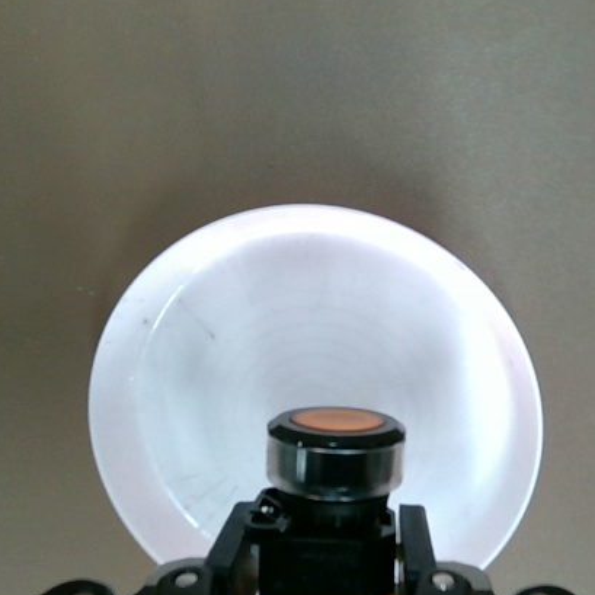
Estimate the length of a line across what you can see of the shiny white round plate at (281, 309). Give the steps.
Real size ≈ 18.0 cm
Opposite edges: (91, 380), (537, 388)
Size in the image = √((537 - 91)² + (388 - 380)²) = 446 px
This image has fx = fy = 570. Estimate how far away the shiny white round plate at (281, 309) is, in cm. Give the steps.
Distance from the camera = focal length · real size / size in the image = 570 · 18.0 / 446 = 23.0 cm
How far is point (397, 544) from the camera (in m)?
0.142
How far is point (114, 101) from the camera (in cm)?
21.8
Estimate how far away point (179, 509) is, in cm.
25.2
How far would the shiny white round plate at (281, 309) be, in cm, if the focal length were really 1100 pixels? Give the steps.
Distance from the camera = focal length · real size / size in the image = 1100 · 18.0 / 446 = 44.4 cm
